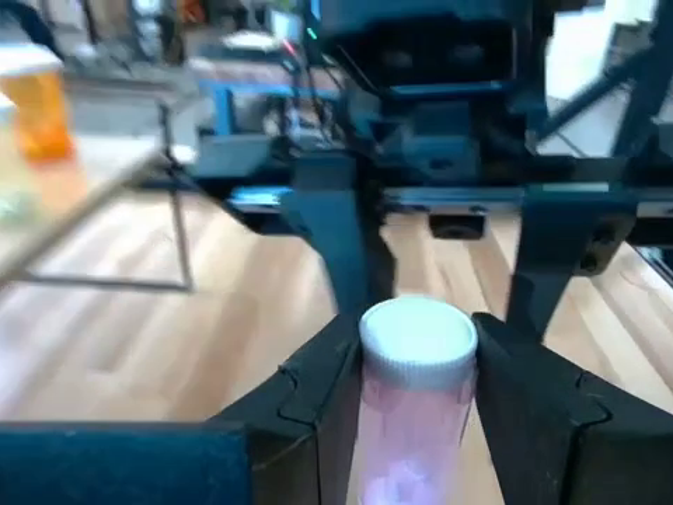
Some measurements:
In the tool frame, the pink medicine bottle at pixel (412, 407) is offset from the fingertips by 0.1 in to the left, 0.3 in down and 0.6 in back.
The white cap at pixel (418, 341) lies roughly 0.5 in from the fingertips.
